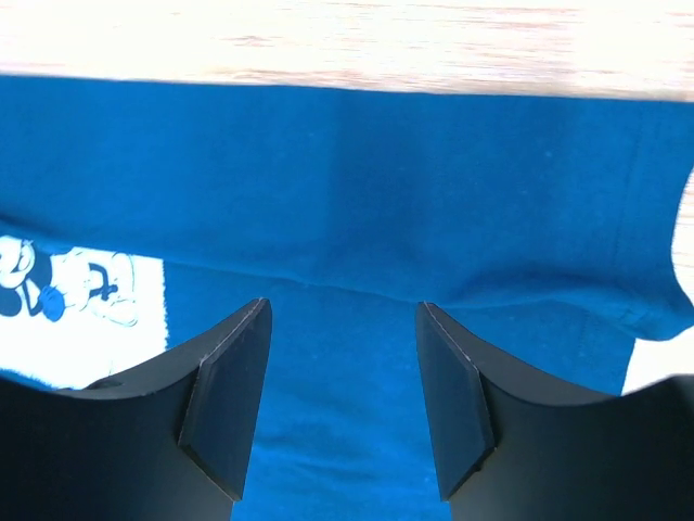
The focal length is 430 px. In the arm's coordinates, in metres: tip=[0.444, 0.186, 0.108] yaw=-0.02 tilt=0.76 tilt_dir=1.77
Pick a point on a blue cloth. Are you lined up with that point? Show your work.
Blue cloth: at (518, 212)
Where the gripper would land if it went straight down: (376, 270)
Offset right in the image ≈ 0.073 m
Offset up in the image ≈ 0.034 m
Image right, in the arm's axes = (cos(yaw), sin(yaw)) = (cos(-0.02), sin(-0.02)) = (1.000, -0.020)
Image up, in the arm's axes = (-sin(yaw), cos(yaw)) = (0.020, 1.000)
Move = offset right · image right + offset up · image up = 0.073 · (1.000, -0.020) + 0.034 · (0.020, 1.000) = (0.074, 0.033) m
Goal = tip + move = (0.444, 0.186) + (0.074, 0.033) = (0.518, 0.219) m
Length of the move = √(0.074² + 0.033²) = 0.081 m
Lined up (within 0.02 m)? 0.081 ≥ 0.02, so no
